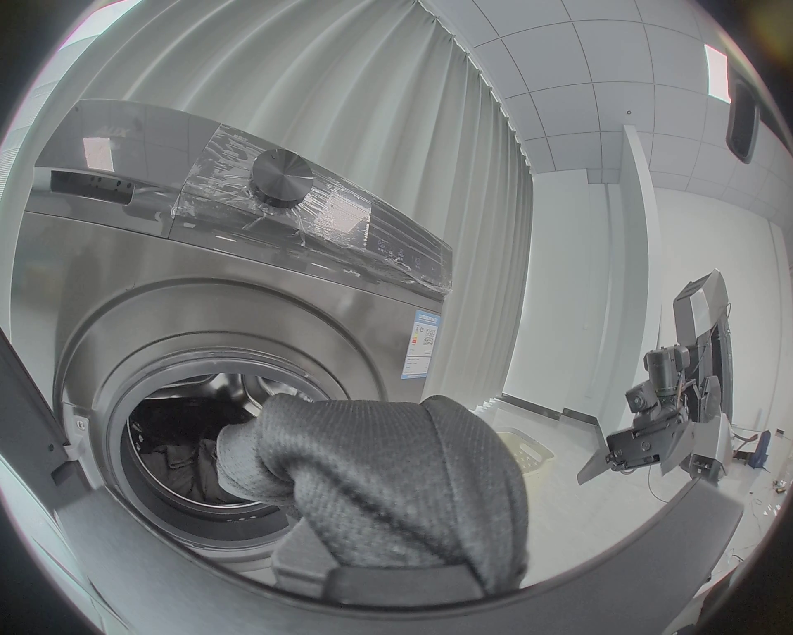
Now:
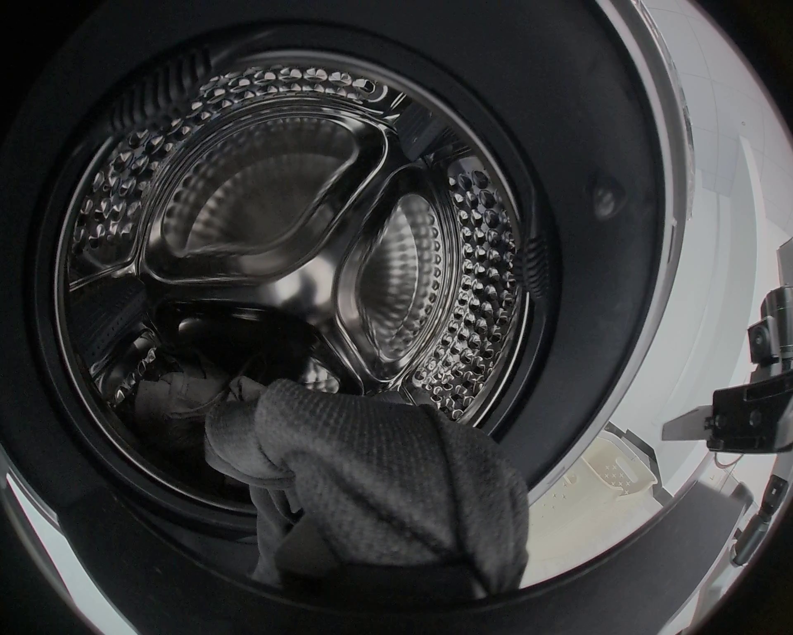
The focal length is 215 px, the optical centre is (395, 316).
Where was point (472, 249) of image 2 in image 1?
hidden
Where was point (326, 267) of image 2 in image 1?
hidden
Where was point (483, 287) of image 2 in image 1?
hidden
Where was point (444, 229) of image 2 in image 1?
hidden
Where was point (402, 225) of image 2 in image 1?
hidden
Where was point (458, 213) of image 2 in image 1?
hidden
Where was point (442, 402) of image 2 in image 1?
hidden
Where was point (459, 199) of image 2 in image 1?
hidden
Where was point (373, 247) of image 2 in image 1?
hidden
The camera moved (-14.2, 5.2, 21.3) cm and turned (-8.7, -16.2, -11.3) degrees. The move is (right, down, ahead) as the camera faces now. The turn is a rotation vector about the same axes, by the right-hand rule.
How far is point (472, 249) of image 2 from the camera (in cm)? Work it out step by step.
Match in image 1: hidden, so can't triangulate
Depth ~ 31.9 cm
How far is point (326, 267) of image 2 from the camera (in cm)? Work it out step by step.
Match in image 1: hidden, so can't triangulate
Depth ~ 26.7 cm
